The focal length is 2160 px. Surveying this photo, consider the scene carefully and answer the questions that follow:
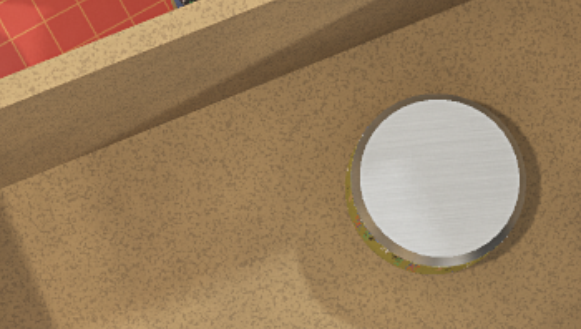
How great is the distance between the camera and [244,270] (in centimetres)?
106.1

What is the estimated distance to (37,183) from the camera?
41.77 inches

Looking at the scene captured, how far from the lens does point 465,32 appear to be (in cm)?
109.3

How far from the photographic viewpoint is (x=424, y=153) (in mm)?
1044
